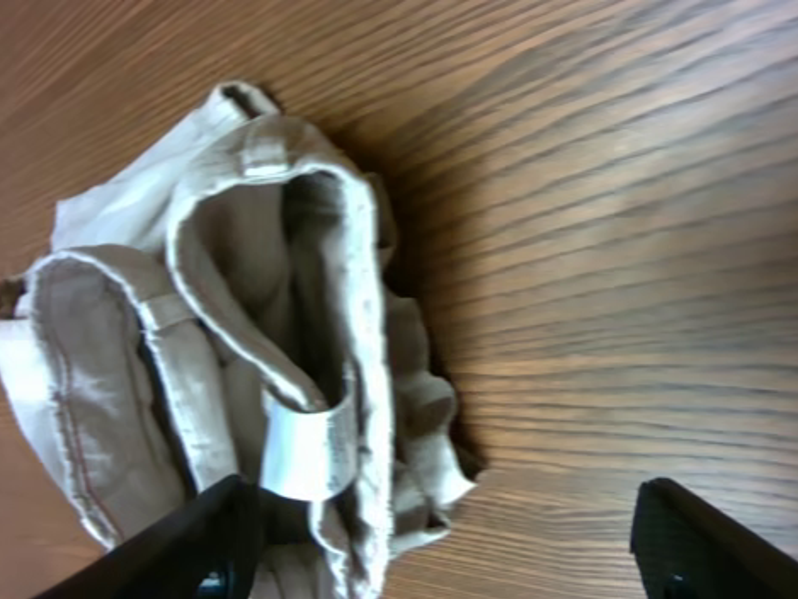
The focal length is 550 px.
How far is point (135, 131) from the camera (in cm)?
32.6
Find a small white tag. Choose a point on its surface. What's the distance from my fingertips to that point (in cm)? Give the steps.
Where the fingertips would meet: at (444, 506), depth ≈ 9.5 cm
Small white tag: at (308, 456), depth ≈ 20.7 cm
Forward = object depth - fingertip depth = 20.7 - 9.5 = 11.2 cm
Right of the fingertips ≈ -5.1 cm
Down from the fingertips ≈ 2.3 cm
Straight-line distance = √(forward² + right² + down²) = √(11.2² + (-5.1)² + 2.3²) = 12.5 cm
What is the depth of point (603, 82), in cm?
19.4
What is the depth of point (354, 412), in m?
0.210
